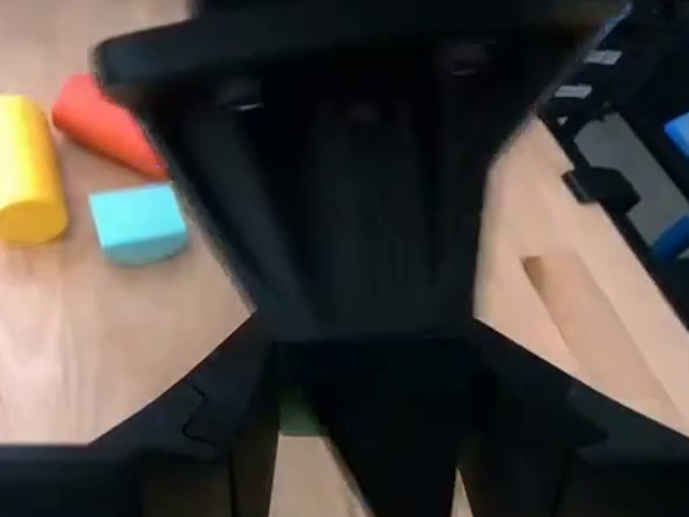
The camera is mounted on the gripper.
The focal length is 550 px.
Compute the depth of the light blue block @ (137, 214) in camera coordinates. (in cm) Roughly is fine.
Maybe 23 cm.
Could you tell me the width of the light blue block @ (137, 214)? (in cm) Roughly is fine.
It measures about 3 cm.
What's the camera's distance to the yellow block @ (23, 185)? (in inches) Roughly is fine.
It's 8 in away.
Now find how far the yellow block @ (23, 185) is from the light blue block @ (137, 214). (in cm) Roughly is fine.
I'd say 4 cm.
